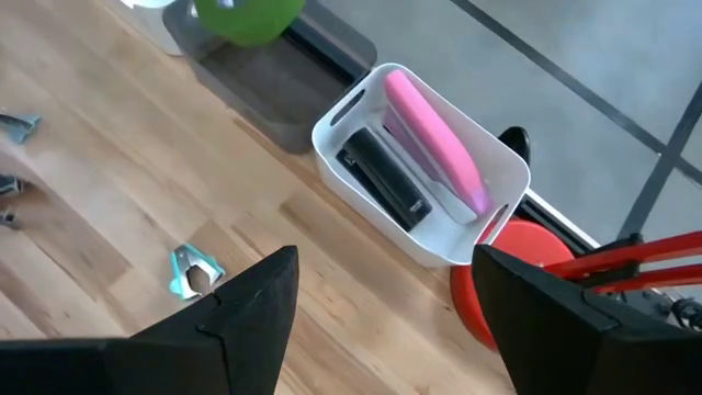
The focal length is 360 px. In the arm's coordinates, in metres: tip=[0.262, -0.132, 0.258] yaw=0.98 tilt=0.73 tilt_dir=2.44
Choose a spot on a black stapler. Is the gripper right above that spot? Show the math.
Black stapler: pixel (383, 177)
Spot straight below the gripper: (341, 310)
Gap right in the image: about 0.039 m
Gap up in the image: about 0.132 m
Image right, in the arm's axes = (cos(yaw), sin(yaw)) = (cos(0.98), sin(0.98)) = (0.557, 0.830)
Image up, in the arm's axes = (-sin(yaw), cos(yaw)) = (-0.830, 0.557)
Move = gap right * image right + gap up * image up = 0.039 * (0.557, 0.830) + 0.132 * (-0.830, 0.557) = (-0.088, 0.106) m
Goal = tip + move = (0.262, -0.132) + (-0.088, 0.106) = (0.174, -0.026) m
Distance to move = sqrt((-0.088)^2 + 0.106^2) = 0.138 m
Lined up (within 0.02 m)? 0.138 >= 0.02, so no
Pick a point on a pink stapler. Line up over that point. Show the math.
Pink stapler: pixel (432, 124)
Spot straight below the gripper: (341, 310)
Gap right in the image: about 0.084 m
Gap up in the image: about 0.177 m
Image right, in the arm's axes = (cos(yaw), sin(yaw)) = (cos(0.98), sin(0.98)) = (0.557, 0.830)
Image up, in the arm's axes = (-sin(yaw), cos(yaw)) = (-0.830, 0.557)
Move = gap right * image right + gap up * image up = 0.084 * (0.557, 0.830) + 0.177 * (-0.830, 0.557) = (-0.100, 0.168) m
Goal = tip + move = (0.262, -0.132) + (-0.100, 0.168) = (0.162, 0.036) m
Distance to move = sqrt((-0.100)^2 + 0.168^2) = 0.196 m
Lined up to begin with (within 0.02 m)? 0.196 >= 0.02, so no
